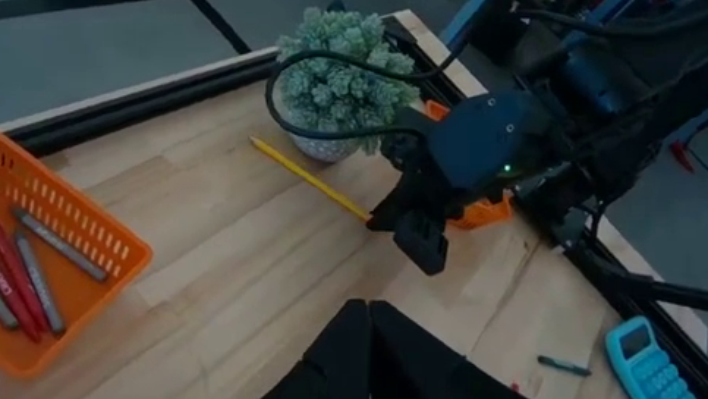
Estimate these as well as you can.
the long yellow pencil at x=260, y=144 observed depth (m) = 0.51
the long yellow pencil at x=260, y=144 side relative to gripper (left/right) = left
